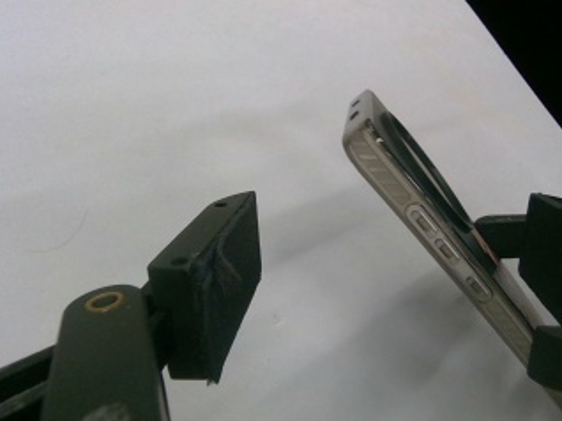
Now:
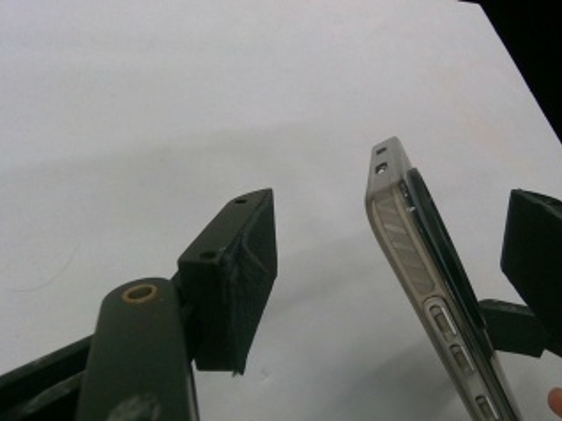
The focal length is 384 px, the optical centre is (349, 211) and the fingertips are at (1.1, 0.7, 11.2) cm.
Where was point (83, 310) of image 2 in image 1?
[99, 266]
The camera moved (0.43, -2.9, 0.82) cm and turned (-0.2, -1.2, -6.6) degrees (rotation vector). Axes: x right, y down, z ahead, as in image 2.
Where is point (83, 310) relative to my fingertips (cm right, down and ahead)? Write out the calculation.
In image 1: (99, 266)
Lens distortion: small
With the camera's turn undone = (99, 266) rotated by (0.2, 1.2, 6.6) degrees = (106, 236)
Shift in y = 236 - 310 = -74 px
Pixels from centre = 236 - 211 = 25 px
Depth = (focal length * move down - pixels from centre * move ahead) / shift = (384 * (-2.9) - 25 * 0.82) / (-74) = (-1113.6 - 20.5) / (-74) = -1134.1 / (-74) = 15.3 cm
Right of the camera = (x - centre x) * depth / focal length = (83 - 349) * 15.3 / 384 = -10.6 cm
Down from the camera = (y - centre y) * depth / focal length = (310 - 211) * 15.3 / 384 = 3.9 cm
From the fingertips = (right, down, depth) - fingertips = (-10.6, 3.9, 15.3) - (1.1, 0.7, 11.2) = (-11.7, 3.2, 4.1) cm
If I closed now, would that point be between the fingertips? no
